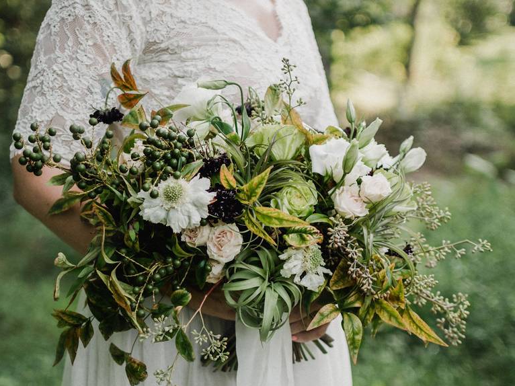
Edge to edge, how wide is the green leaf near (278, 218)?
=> Approx. 18 millimetres
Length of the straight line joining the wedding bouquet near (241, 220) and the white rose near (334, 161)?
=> Approx. 117 millimetres
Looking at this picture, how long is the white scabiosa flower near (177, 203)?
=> Approx. 78 millimetres
